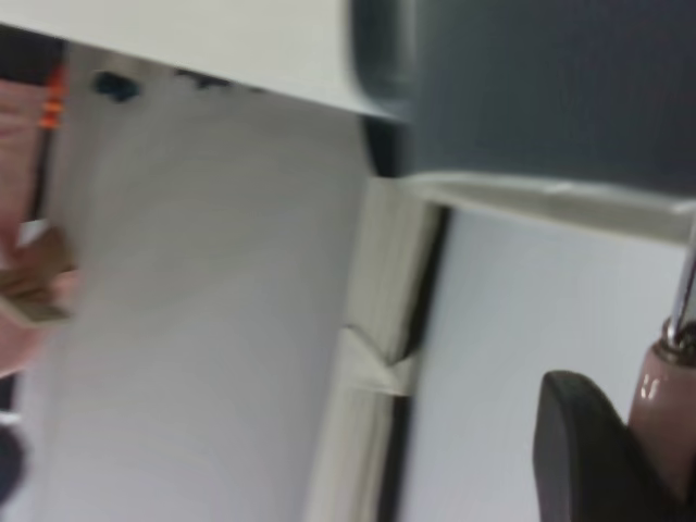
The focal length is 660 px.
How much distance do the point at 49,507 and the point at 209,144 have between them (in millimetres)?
804

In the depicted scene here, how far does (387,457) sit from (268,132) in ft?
2.17

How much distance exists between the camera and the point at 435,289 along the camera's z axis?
1168mm

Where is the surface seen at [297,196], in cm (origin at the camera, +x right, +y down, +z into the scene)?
(-11.5, -14.4, 131.8)

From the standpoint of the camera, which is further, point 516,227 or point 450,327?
point 450,327

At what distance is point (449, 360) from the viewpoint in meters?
1.05

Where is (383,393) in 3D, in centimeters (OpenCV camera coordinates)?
(4.9, 21.7, 116.0)

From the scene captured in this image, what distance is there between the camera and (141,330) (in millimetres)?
1343

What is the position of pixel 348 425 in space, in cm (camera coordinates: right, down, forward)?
(-1.2, 28.0, 118.5)

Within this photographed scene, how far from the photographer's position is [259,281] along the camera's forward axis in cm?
132.2

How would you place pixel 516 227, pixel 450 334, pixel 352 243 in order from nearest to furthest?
pixel 516 227 → pixel 450 334 → pixel 352 243

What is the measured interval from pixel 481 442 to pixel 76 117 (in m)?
1.01

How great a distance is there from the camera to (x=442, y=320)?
111.2cm

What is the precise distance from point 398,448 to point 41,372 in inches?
29.30

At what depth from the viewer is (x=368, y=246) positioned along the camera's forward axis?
1212 mm

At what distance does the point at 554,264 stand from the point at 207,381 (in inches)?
30.85

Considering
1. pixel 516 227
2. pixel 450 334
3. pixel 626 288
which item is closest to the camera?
pixel 626 288

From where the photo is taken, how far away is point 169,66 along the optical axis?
1.33 meters

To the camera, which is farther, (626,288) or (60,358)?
(60,358)

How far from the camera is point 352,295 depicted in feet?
4.03

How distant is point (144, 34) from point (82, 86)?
923mm

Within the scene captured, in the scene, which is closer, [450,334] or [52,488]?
[450,334]

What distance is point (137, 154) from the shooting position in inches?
52.86
